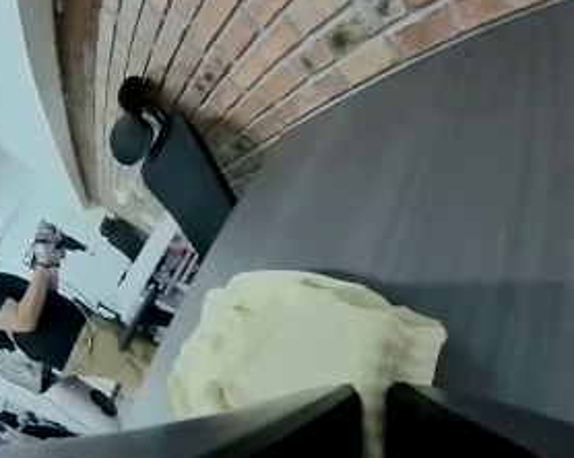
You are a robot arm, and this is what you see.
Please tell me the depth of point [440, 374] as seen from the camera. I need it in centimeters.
13.9 centimeters.
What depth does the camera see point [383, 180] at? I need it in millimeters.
292 millimeters.
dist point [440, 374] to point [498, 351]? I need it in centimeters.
3.3 centimeters.
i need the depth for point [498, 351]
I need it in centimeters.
12.2 centimeters.
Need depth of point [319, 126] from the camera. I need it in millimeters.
547 millimeters.
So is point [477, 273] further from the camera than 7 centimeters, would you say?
Yes.
